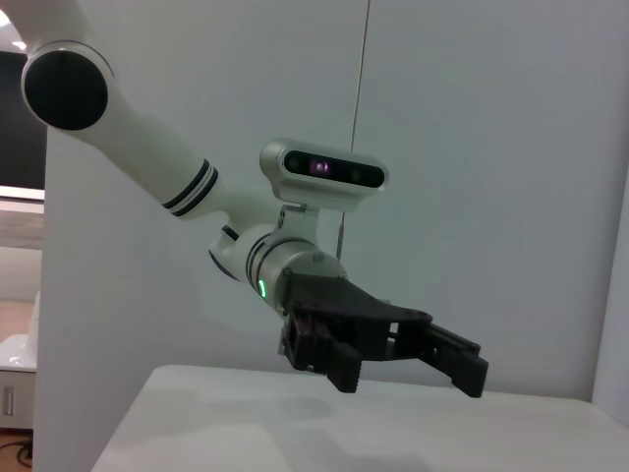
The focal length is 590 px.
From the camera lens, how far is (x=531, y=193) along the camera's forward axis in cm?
80.0

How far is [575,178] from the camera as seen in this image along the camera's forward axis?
80.0 centimetres

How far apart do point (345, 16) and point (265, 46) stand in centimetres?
10.5

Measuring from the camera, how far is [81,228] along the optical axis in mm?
778

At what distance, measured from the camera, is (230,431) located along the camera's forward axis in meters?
0.60

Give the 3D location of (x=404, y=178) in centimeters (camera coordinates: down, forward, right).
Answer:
(-7.8, 78.4, 10.9)

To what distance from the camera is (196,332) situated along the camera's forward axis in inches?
31.82

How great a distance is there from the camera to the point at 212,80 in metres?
0.74

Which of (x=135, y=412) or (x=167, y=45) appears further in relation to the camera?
(x=167, y=45)

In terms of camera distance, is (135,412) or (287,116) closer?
(135,412)

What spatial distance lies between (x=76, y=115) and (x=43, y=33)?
0.06 metres

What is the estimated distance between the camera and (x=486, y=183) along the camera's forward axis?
2.604 ft

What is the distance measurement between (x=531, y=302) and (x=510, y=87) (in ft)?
0.96

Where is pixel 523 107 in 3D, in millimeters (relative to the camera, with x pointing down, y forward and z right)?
(-168, 778, 262)

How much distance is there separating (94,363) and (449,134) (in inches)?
22.19

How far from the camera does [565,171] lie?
2.616ft

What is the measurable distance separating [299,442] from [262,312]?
0.790 feet

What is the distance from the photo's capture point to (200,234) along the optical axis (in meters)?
0.78

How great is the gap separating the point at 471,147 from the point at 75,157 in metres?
0.51

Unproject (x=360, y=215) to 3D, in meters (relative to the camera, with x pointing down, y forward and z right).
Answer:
(-0.029, 0.789, 0.052)
